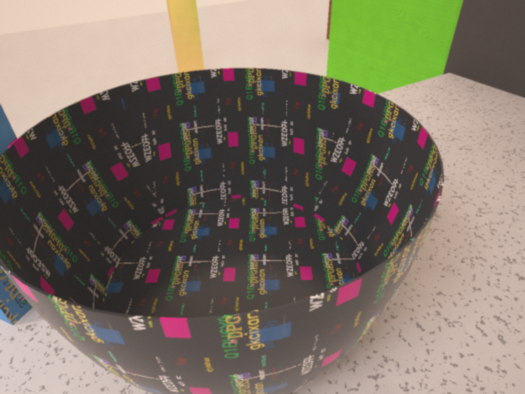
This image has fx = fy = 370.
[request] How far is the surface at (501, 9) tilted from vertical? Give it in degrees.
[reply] around 0°
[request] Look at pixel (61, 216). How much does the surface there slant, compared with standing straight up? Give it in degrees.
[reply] around 11°
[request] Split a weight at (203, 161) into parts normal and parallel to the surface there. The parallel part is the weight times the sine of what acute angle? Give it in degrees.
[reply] around 76°
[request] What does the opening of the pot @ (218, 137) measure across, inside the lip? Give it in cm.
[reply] around 25 centimeters
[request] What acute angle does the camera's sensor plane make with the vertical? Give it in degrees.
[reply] around 38°
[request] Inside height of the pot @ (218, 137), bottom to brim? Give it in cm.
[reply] around 13 centimeters
